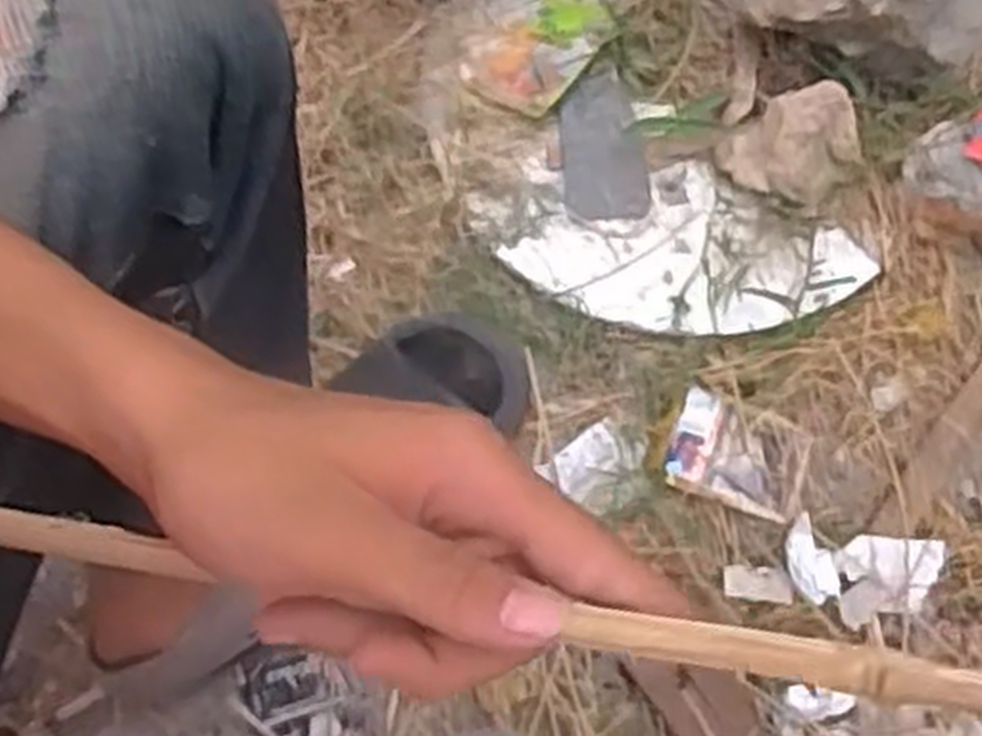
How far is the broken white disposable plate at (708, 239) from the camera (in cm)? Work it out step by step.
Edge pixels: (490, 249), (871, 251)
Actual size ~ 26.8 cm
Apparent size = sqrt((871 - 490)**2 + (251 - 249)**2) = 381 px
Focal length ~ 1260 px
Depth = focal length * actual size / apparent size = 1260 * 26.8 / 381 = 88.6 cm
